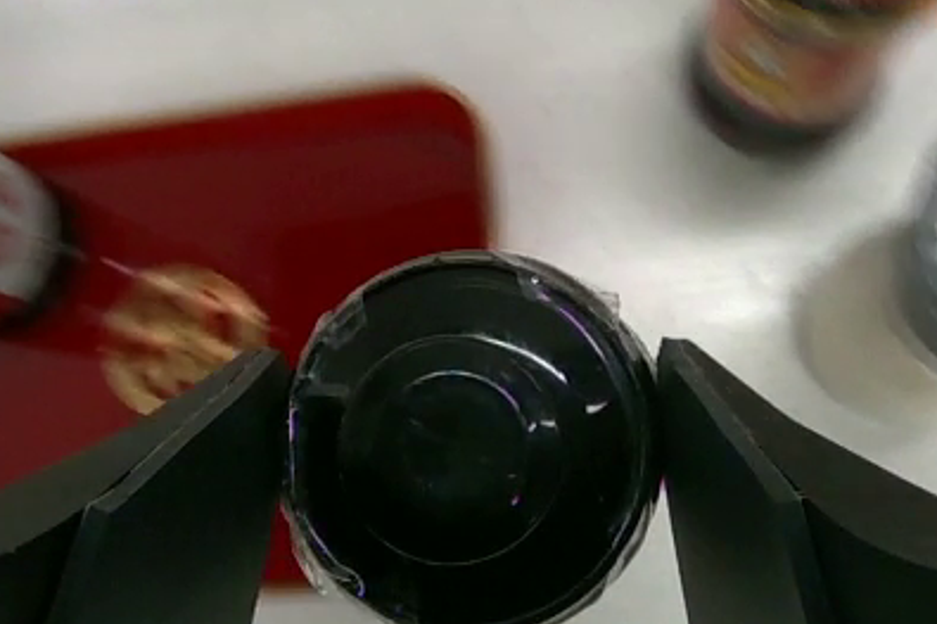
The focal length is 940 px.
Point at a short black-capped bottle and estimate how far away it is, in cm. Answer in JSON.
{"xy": [475, 451], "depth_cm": 13.2}
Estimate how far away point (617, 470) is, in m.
0.136
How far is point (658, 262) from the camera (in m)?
0.320
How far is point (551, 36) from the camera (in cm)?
34.3
